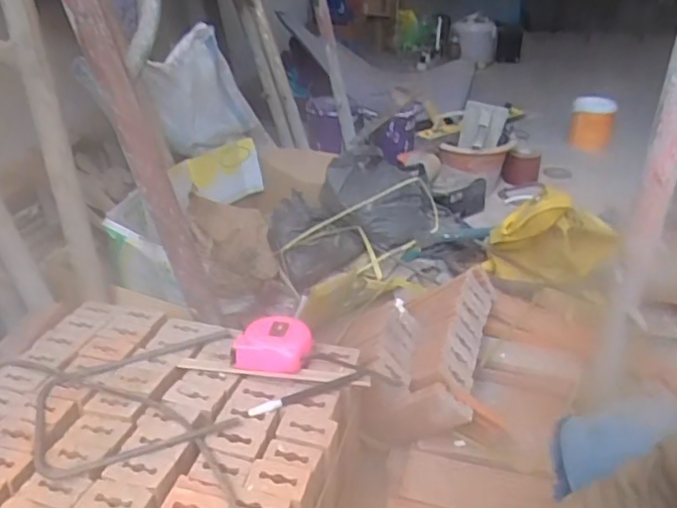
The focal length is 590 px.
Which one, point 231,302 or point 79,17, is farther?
point 231,302

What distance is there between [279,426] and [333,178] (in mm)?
774

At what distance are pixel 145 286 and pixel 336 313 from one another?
0.38 meters

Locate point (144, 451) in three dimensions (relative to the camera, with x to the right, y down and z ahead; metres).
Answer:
(-0.202, 0.205, 0.613)

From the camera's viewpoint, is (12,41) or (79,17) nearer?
(79,17)

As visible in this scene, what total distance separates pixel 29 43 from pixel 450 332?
2.418 feet

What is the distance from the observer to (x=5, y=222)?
919 millimetres

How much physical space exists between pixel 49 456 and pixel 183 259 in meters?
0.29

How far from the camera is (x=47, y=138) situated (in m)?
0.91

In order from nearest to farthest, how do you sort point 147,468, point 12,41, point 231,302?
1. point 147,468
2. point 12,41
3. point 231,302

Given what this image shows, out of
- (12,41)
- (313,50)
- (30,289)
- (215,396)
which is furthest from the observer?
(313,50)

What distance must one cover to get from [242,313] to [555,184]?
1.25 m

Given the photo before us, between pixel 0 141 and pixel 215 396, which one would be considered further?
pixel 0 141

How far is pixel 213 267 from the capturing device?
122.3 centimetres

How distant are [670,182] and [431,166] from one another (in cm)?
99.5

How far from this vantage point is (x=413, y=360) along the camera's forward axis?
84.1cm

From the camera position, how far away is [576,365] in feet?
3.05

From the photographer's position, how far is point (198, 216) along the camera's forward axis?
1.33 m

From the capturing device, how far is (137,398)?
2.230ft

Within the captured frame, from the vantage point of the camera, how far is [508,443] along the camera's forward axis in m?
0.81

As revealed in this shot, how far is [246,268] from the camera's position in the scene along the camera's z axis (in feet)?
4.06

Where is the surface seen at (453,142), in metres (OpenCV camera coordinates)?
(0.340, -0.328, 1.732)

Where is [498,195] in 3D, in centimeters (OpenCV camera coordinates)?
(48.4, -17.9, 178.3)
